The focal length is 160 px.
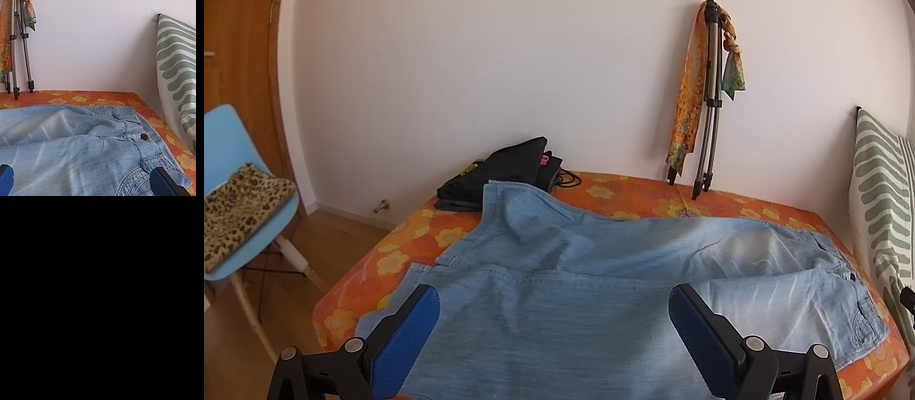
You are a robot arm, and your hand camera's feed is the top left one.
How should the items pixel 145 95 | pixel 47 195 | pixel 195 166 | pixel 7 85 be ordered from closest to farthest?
1. pixel 47 195
2. pixel 195 166
3. pixel 7 85
4. pixel 145 95

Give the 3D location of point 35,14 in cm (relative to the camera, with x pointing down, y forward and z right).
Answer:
(-35.4, 57.5, -24.0)

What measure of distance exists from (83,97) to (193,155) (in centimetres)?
48.1

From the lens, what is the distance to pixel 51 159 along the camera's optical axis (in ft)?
1.03

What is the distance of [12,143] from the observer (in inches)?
14.20

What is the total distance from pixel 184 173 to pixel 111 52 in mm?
564

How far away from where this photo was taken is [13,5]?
486 mm

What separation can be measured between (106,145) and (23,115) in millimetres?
285

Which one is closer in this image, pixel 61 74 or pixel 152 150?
pixel 152 150

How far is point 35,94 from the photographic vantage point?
670 mm

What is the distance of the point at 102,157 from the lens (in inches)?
13.41

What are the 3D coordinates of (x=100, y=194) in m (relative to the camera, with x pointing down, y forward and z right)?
(0.174, 0.261, 0.008)

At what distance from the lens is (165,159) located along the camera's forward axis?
36.2cm

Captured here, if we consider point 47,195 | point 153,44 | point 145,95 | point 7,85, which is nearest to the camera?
point 47,195

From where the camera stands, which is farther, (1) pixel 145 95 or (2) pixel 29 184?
(1) pixel 145 95

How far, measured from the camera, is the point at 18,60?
625mm

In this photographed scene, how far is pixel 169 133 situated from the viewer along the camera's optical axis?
1.631 ft

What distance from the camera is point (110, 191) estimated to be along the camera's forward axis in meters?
0.27

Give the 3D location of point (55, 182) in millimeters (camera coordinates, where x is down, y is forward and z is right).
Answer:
(158, 270, -79)

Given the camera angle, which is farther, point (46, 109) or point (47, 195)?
point (46, 109)

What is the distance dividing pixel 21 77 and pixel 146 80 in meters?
0.60

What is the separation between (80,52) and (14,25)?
29.7cm

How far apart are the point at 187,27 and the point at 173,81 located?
0.34m
